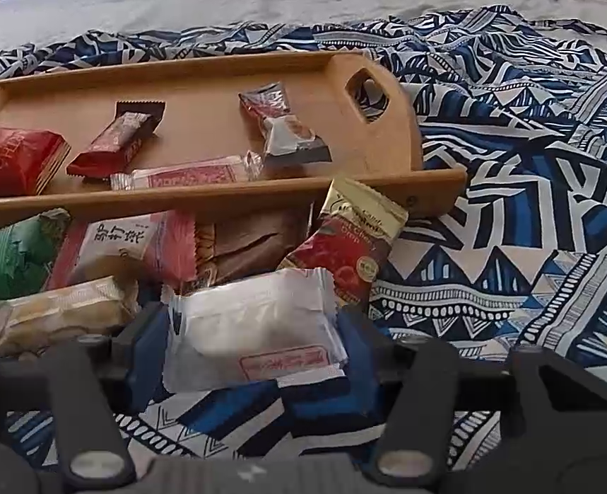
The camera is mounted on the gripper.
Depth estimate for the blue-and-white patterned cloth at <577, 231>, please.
Roughly 24.3 centimetres.

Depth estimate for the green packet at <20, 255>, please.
Roughly 20.7 centimetres.

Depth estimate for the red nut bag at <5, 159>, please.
Roughly 25.9 centimetres.

